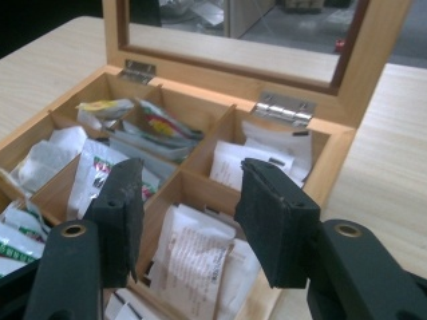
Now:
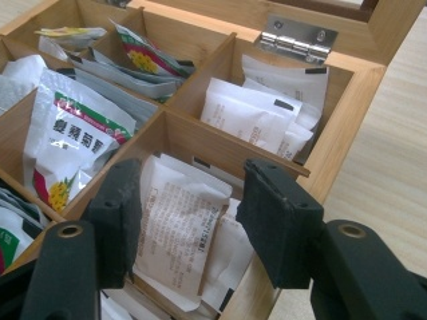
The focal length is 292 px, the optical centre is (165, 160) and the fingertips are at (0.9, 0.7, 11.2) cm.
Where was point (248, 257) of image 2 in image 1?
[252, 287]
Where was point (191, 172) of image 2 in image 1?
[203, 219]
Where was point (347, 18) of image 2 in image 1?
[321, 93]
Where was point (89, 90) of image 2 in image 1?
[120, 155]
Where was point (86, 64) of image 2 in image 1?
[118, 134]
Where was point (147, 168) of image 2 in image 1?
[168, 216]
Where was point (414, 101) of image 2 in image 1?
[399, 150]
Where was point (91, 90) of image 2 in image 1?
[122, 155]
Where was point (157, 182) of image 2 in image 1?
[176, 227]
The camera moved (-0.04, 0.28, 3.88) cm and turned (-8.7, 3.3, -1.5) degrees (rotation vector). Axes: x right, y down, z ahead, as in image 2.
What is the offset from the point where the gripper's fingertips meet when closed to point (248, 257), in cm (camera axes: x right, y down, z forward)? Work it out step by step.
Same point in image 1: (252, 287)
Lens distortion: small
Without the rotation = (252, 287) rotated by (8.7, -3.3, 1.5) degrees = (227, 238)
Shift in x = 227 - 248 = -21 px
Pixels from centre = 227 - 165 = 62 px
Depth = (focal length * move right - pixels from centre * move ahead) / shift = (292 * (-0.04) - 62 * 3.88) / (-21) = (-11.68 - 240.56) / (-21) = -252.24 / (-21) = 12.0 cm
Right of the camera = (x - centre x) * depth / focal length = (248 - 165) * 12.0 / 292 = 3.4 cm
Down from the camera = (y - centre y) * depth / focal length = (257 - 160) * 12.0 / 292 = 4.0 cm
From the fingertips = (right, down, depth) - fingertips = (3.4, 4.0, 12.0) - (0.9, 0.7, 11.2) = (2.5, 3.3, 0.8) cm
Between the fingers? no
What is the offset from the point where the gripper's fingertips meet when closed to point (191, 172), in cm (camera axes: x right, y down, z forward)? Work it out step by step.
Same point in image 1: (203, 219)
Lens distortion: small
Without the rotation = (203, 219) rotated by (8.7, -3.3, 1.5) degrees = (184, 174)
Shift in x = 184 - 191 = -7 px, too small to triangulate
Depth ~ 13.2 cm
Right of the camera = (x - centre x) * depth / focal length = (191 - 165) * 13.2 / 292 = 1.2 cm
Down from the camera = (y - centre y) * depth / focal length = (172 - 160) * 13.2 / 292 = 0.5 cm
From the fingertips = (right, down, depth) - fingertips = (1.2, 0.5, 13.2) - (0.9, 0.7, 11.2) = (0.3, -0.2, 2.0) cm
Between the fingers? no
